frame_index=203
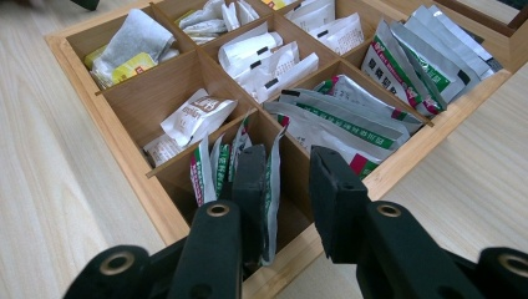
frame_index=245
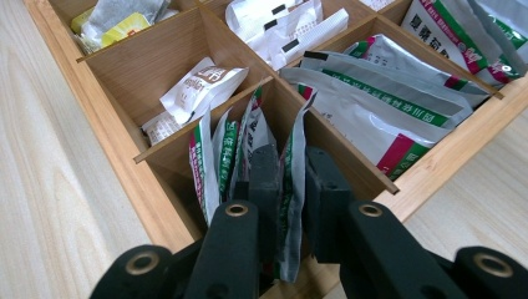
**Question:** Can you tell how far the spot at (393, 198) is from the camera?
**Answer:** about 9.7 centimetres

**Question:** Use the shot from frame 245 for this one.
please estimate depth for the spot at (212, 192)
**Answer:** about 9.1 centimetres

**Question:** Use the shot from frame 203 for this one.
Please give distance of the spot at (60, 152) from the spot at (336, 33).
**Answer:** about 25.1 centimetres

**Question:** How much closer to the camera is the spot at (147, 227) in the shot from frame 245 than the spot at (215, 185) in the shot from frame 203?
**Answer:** 3.0 centimetres

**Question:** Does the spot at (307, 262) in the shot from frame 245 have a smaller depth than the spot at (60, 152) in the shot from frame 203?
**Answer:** yep

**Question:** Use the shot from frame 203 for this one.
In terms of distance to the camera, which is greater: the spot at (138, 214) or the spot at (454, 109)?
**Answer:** the spot at (138, 214)

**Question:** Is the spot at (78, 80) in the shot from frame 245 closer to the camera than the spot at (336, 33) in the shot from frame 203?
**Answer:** yep

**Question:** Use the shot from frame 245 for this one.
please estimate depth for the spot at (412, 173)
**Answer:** about 10.1 centimetres

